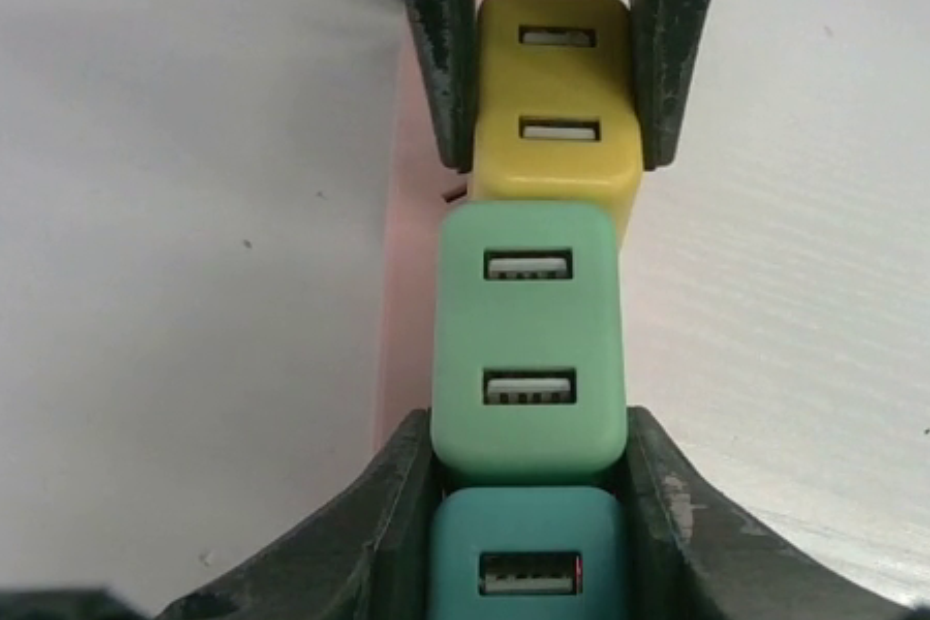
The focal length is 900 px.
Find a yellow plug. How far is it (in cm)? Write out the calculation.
Position in the image: (561, 135)
Edge pixels: (481, 108), (635, 117)
Size in the image = sqrt((635 - 481)^2 + (117 - 108)^2) = 154 px
Actual size: about 2.3 cm
Depth = focal length * actual size / size in the image = 900 * 2.3 / 154 = 13.4 cm
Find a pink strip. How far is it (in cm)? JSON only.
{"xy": [420, 182], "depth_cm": 21.5}
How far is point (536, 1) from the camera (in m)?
0.14
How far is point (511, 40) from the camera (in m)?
0.14
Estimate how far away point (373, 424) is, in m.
0.19
